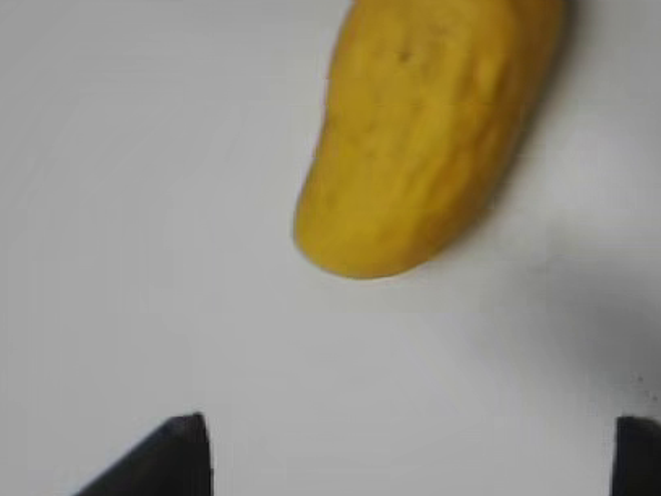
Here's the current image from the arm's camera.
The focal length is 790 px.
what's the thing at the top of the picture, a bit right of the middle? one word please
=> mango
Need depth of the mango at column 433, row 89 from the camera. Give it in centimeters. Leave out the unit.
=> 23.2
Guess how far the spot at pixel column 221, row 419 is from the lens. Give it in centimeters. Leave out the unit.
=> 32.0
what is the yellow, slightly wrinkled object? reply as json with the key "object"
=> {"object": "mango"}
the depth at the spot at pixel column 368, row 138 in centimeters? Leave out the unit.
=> 24.0
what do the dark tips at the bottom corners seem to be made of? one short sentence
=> they look like black plastic or rubber, though they're too blurry to be sure.
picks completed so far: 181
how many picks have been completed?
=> 181 picks so far
